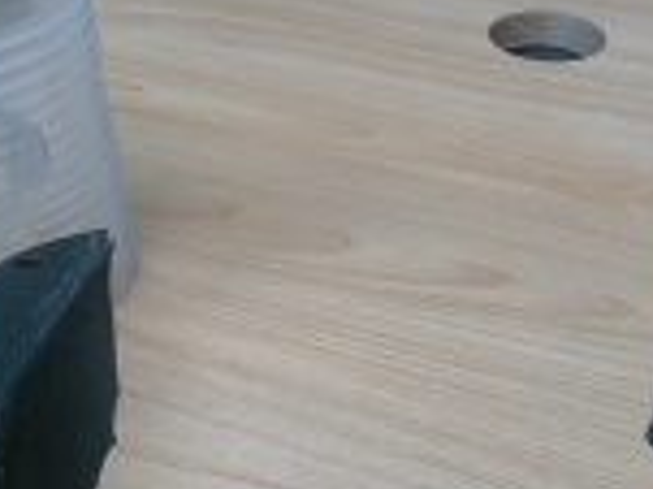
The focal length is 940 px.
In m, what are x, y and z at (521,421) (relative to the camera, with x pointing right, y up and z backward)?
(0.049, -0.045, -0.241)

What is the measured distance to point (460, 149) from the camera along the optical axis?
0.343 metres

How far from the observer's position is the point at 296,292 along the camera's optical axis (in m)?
0.281

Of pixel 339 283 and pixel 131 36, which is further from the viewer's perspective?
pixel 131 36

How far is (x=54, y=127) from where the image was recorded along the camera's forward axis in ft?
0.764

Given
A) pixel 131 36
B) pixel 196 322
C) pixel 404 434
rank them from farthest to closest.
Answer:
pixel 131 36
pixel 196 322
pixel 404 434

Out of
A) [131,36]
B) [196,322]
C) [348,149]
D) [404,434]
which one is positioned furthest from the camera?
[131,36]

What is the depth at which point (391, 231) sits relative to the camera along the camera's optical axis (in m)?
0.305

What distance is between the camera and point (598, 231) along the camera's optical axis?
30.3 cm

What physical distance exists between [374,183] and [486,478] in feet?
0.417

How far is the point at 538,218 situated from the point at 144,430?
146 millimetres

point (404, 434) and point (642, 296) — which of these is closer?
point (404, 434)

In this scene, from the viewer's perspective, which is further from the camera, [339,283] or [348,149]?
[348,149]

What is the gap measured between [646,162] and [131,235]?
18.0cm

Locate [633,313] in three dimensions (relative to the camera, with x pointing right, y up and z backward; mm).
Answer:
(88, -20, -273)

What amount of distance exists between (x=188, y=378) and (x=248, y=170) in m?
0.102

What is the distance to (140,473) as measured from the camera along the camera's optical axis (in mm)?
229

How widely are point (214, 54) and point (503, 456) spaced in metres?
0.237

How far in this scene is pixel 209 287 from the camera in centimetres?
28.4

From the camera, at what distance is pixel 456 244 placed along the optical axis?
299mm

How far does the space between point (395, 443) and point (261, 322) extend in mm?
58

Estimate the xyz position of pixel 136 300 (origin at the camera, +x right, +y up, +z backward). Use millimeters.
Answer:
(-57, -17, -280)

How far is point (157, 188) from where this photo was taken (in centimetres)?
32.7
